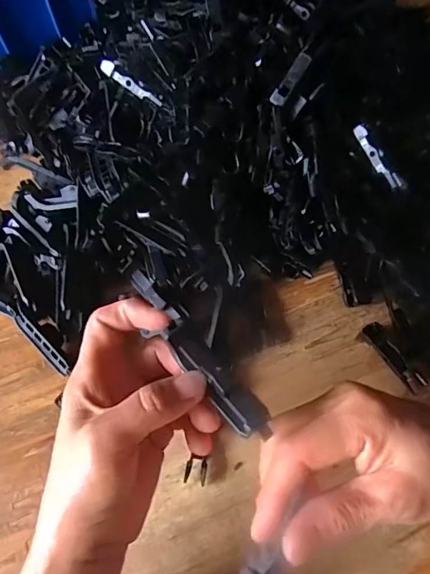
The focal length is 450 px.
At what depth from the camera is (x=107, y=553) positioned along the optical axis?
0.717ft

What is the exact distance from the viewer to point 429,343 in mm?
327

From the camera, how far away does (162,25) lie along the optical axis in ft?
1.170

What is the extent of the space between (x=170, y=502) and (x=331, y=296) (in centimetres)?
18.7

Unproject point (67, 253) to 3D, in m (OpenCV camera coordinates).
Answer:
(-0.106, -0.024, 0.327)

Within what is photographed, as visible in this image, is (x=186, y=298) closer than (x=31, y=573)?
No

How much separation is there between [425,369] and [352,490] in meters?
0.150

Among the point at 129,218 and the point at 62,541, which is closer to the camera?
the point at 62,541

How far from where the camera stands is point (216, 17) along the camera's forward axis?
32.6 centimetres

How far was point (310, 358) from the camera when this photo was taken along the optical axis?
0.325m

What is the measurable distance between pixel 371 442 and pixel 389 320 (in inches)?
6.13

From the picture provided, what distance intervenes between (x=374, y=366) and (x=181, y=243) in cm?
16.3

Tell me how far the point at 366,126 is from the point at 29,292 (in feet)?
0.913

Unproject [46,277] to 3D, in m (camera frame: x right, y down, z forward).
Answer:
(-0.124, -0.007, 0.336)

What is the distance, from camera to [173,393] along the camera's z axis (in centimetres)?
21.3

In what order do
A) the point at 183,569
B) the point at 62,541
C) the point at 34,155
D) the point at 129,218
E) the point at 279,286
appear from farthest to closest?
the point at 34,155 > the point at 279,286 > the point at 129,218 > the point at 183,569 > the point at 62,541

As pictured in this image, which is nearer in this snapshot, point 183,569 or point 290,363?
point 183,569

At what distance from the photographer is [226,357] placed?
1.060ft

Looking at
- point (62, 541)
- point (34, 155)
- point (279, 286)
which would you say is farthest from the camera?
point (34, 155)

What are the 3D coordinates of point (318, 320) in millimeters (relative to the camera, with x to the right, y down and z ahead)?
(80, 26, 345)

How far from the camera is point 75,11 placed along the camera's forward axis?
0.410 metres

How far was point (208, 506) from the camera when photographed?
0.291 metres

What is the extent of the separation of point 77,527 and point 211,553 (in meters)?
0.110
